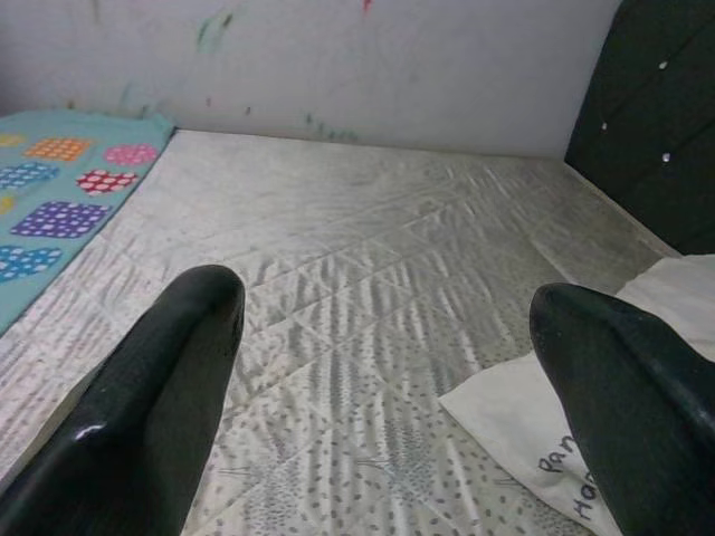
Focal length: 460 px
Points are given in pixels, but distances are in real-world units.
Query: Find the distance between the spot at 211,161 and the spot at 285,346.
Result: about 0.707 m
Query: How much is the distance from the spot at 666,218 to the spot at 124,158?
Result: about 1.290 m
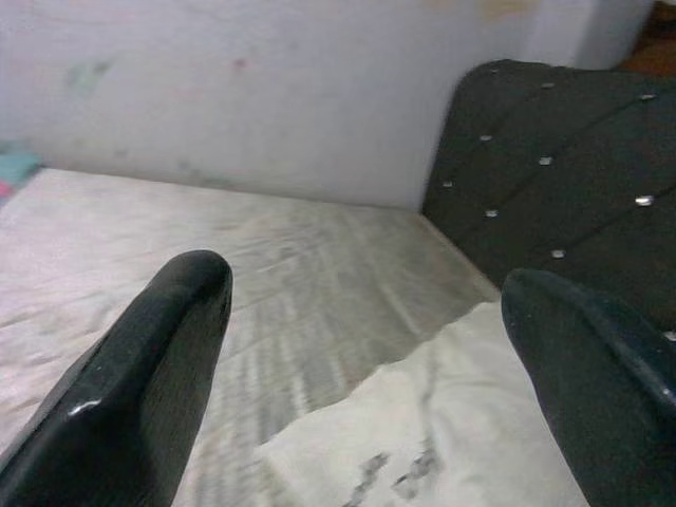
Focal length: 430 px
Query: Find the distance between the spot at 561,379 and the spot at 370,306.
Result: about 0.861 m
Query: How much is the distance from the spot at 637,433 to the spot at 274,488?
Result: about 0.535 m
